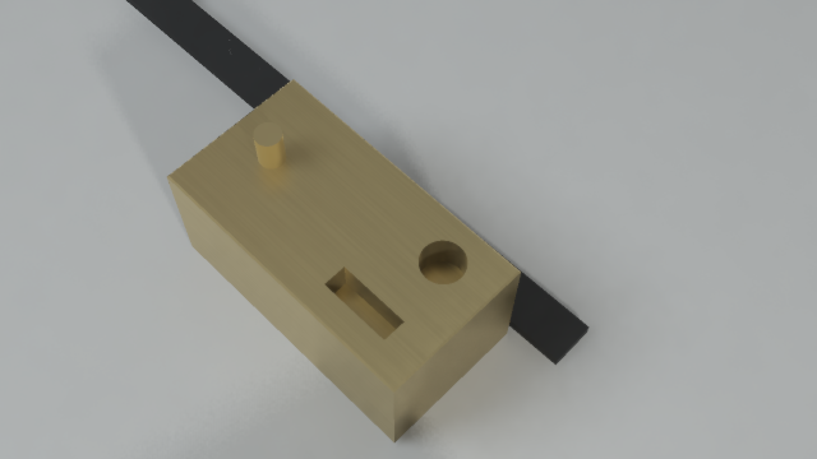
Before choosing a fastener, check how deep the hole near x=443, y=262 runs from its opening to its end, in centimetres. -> 1.0 cm.
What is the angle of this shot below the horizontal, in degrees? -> 61 degrees.
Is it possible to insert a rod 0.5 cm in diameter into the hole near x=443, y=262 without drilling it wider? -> Yes.
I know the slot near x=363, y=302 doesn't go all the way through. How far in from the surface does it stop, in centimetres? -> 0.8 cm.
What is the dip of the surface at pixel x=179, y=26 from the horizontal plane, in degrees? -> 0 degrees.
